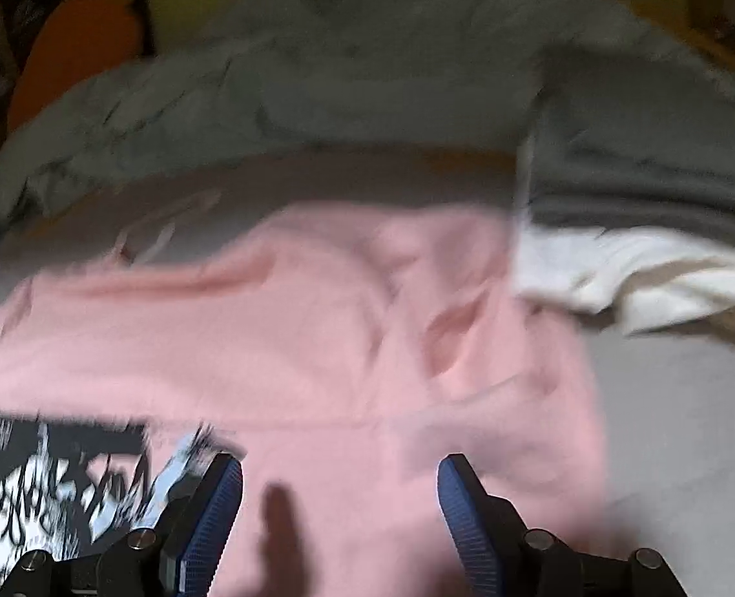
Which is further into the scene, the pink T-shirt at x=341, y=335 or the point at x=216, y=526?
Answer: Of the two, the pink T-shirt at x=341, y=335 and the point at x=216, y=526, the farther is the pink T-shirt at x=341, y=335.
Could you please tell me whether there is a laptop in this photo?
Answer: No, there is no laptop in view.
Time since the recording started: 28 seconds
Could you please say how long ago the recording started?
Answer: 28 seconds ago.
Tell me which of the point at x=48, y=394 and the point at x=533, y=499 is more distant from the lens.
Answer: Out of the point at x=48, y=394 and the point at x=533, y=499, the one further from the camera is the point at x=48, y=394.
Which has the larger distance to the camera, the point at x=101, y=594 or the point at x=155, y=391?
Answer: Between the point at x=101, y=594 and the point at x=155, y=391, the more distant from the lens is the point at x=155, y=391.
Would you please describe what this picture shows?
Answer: A two-fingered gripper is held over a pink garment with a dark printed design, lying on a grey surface beside a stack of folded dark and white fabric.
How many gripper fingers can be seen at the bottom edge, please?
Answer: Two gripper fingers.
please estimate depth for the point at x=278, y=336
Answer: Seen from the camera, the point at x=278, y=336 lies at a depth of 19.2cm.
